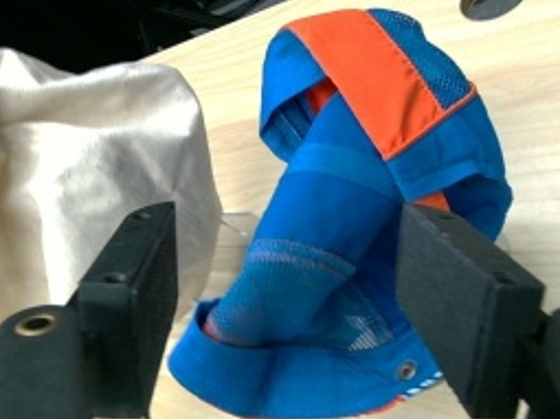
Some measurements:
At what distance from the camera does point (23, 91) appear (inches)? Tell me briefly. It's 9.6 in away.
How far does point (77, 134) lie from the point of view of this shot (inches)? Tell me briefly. The camera is 9.4 in from point (77, 134).
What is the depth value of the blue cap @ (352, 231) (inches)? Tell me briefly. 7.4 in or so.
